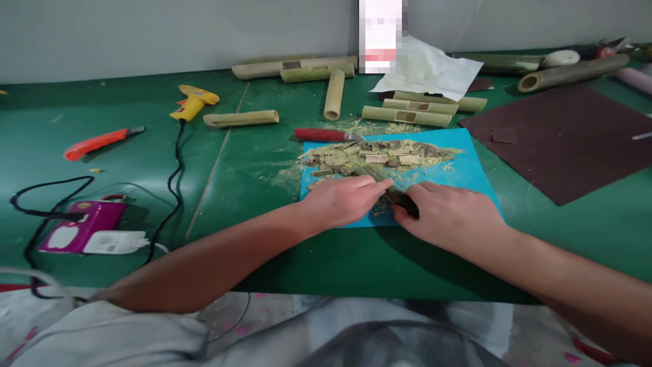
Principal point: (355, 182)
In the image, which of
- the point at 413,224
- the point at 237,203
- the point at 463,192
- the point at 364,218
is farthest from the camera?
the point at 237,203

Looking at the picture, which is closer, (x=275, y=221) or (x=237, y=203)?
(x=275, y=221)

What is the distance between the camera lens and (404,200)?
0.228 m

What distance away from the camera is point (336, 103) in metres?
0.321

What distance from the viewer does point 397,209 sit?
223mm

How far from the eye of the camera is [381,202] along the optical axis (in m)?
0.255

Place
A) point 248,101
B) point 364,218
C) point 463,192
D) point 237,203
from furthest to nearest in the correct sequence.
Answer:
point 248,101 > point 237,203 > point 364,218 > point 463,192

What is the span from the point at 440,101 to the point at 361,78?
0.656 ft

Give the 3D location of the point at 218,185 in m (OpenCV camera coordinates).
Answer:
(-0.243, 0.008, 0.295)

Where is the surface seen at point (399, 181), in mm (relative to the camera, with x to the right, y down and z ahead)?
(72, -3, 270)

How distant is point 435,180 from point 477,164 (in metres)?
0.079

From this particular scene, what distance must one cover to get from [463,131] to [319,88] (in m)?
0.323

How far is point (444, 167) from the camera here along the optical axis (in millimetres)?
273

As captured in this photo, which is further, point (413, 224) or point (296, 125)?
point (296, 125)

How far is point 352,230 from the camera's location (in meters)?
0.240

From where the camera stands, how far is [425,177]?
0.269 m

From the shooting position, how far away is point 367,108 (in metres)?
0.305

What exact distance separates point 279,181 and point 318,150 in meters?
0.100

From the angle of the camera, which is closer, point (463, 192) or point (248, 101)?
point (463, 192)

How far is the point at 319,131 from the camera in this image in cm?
29.5

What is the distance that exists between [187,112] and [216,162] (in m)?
0.180

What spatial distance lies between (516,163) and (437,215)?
0.223 m

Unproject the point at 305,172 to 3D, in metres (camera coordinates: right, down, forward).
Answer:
(-0.086, -0.023, 0.289)
